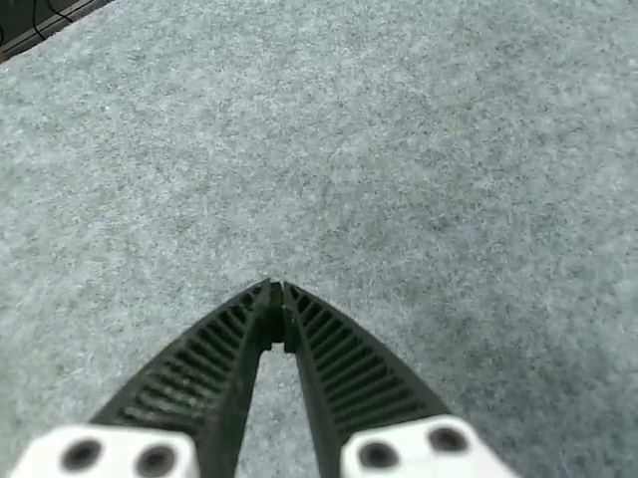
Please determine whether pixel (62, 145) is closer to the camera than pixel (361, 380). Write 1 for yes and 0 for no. 0
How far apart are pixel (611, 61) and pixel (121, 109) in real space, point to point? 8.8 in
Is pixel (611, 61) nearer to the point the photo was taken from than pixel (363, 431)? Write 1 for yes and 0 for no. 0
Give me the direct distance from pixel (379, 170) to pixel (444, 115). 1.5 in
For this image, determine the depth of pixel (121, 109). 8.7 in
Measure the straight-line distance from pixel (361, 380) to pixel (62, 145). 7.6 in
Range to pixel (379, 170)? 7.7 in
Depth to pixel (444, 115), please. 7.8 in
